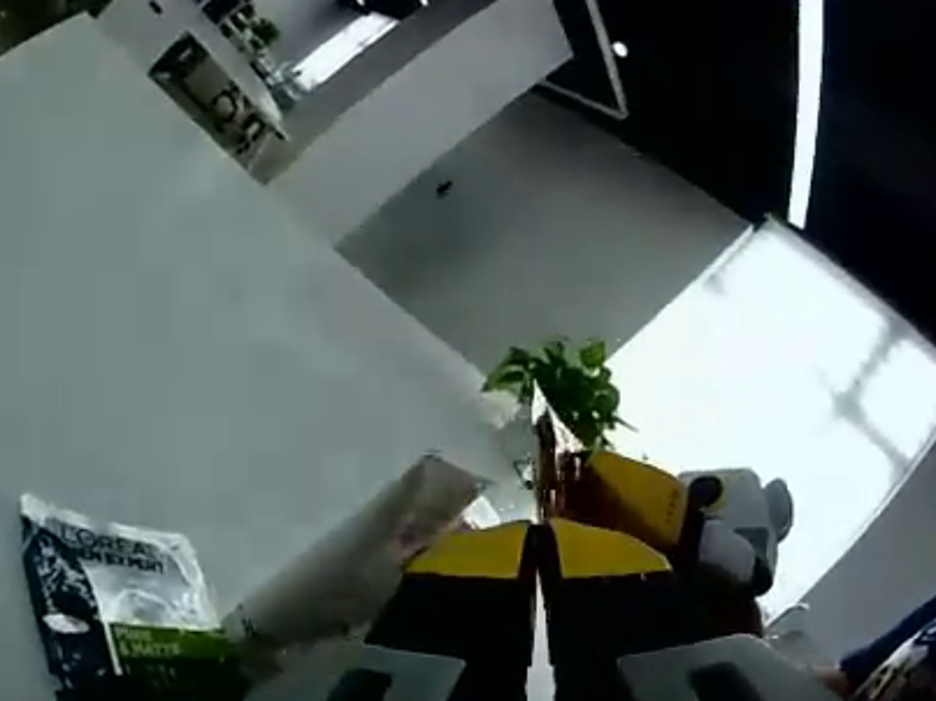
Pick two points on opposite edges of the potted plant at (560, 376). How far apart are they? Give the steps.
True size ≈ 33.4 cm
Opposite edges: (512, 348), (618, 410)
Size in pixels = √((618 − 512)² + (410 − 348)²) = 123 px
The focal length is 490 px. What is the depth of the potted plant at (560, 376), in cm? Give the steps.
Depth = focal length × true size / size in pixels = 490 × 33.4 / 123 = 133.1 cm
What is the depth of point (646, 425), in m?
2.429
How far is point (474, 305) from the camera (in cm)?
304.7
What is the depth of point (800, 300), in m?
2.480
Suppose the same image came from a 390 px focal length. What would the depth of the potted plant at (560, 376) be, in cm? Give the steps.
Depth = focal length × true size / size in pixels = 390 × 33.4 / 123 = 105.9 cm
